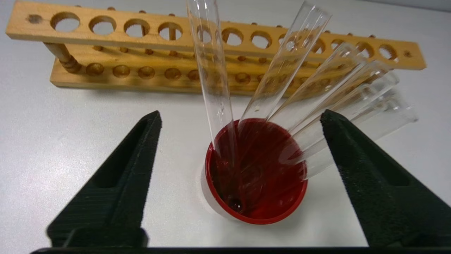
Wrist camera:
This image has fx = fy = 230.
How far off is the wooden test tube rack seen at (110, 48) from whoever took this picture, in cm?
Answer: about 27.7 cm
